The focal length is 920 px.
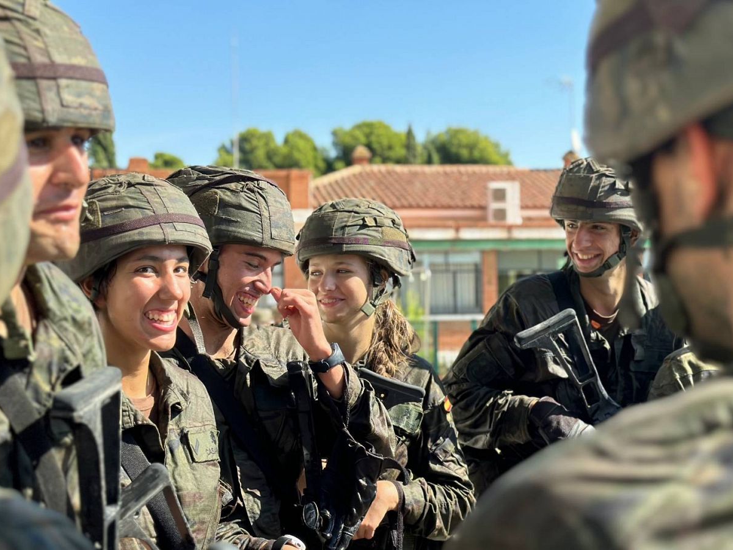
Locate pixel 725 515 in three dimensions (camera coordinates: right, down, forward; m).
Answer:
(0.51, 0.34, 1.30)

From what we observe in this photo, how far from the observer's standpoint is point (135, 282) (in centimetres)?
385

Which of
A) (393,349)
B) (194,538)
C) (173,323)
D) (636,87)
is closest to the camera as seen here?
(636,87)

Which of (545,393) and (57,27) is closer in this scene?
(57,27)

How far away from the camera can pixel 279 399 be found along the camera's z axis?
4.49 m

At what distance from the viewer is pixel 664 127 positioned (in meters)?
1.57

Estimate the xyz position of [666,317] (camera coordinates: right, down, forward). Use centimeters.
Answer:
(59, 8, 182)

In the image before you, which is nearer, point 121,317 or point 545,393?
point 121,317

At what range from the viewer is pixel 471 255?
28.0 metres

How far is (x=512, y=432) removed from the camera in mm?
5649

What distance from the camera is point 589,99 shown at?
69.2 inches

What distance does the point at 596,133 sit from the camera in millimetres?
1740

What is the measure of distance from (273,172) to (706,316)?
2608 cm

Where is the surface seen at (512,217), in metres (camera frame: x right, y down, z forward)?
(4.60, -1.81, 28.96)

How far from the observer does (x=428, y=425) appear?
16.7ft

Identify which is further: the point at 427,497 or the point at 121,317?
the point at 427,497

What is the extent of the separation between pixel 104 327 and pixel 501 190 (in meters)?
26.1

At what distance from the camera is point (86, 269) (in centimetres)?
381

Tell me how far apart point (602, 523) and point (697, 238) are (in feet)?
1.89

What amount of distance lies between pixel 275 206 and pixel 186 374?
4.76 feet

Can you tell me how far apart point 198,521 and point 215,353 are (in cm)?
140

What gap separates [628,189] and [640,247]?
3603mm

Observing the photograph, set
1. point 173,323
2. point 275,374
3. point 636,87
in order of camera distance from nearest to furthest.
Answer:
point 636,87
point 173,323
point 275,374
